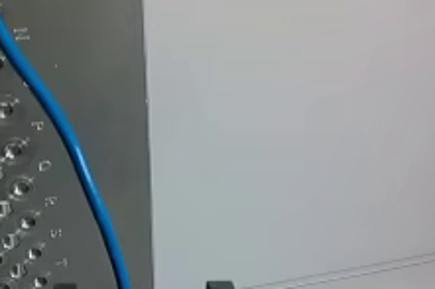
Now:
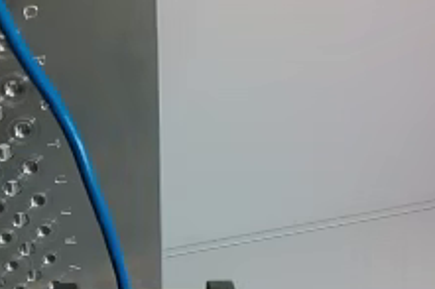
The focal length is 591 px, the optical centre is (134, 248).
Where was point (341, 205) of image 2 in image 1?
[334, 260]
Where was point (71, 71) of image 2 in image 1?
[75, 207]
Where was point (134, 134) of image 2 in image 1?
[130, 253]
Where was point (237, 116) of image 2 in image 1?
[231, 179]
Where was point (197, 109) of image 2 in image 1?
[193, 172]
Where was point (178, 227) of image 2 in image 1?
[175, 282]
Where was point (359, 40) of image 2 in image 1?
[345, 109]
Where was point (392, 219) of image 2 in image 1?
[384, 273]
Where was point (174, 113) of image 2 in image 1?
[171, 176]
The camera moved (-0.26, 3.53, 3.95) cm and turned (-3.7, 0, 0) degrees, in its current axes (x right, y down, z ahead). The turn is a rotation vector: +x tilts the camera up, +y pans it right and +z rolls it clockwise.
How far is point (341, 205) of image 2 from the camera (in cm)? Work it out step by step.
Same point in image 1: (334, 260)
Lens distortion: small
With the camera's turn undone = (334, 260) rotated by (3.7, 0, 0) degrees = (334, 222)
Disparity in y = 222 - 205 = 17 px
Pixels from centre = 222 - 248 = -26 px
Depth = (focal length × move down - pixels from centre × move ahead) / disparity = (591 × 3.53 - (-26) × 3.95) / 17 = (2086.23 - (-102.7)) / 17 = 2188.93 / 17 = 128.8 cm
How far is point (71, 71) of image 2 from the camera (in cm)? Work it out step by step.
Same point in image 1: (75, 207)
Lens distortion: small
With the camera's turn undone = (75, 207) rotated by (3.7, 0, 0) degrees = (75, 168)
Disparity in y = 168 - 71 = 97 px
Pixels from centre = 168 - 248 = -80 px
Depth = (focal length × move down - pixels from centre × move ahead) / disparity = (591 × 3.53 - (-80) × 3.95) / 97 = (2086.23 - (-316)) / 97 = 2402.23 / 97 = 24.8 cm
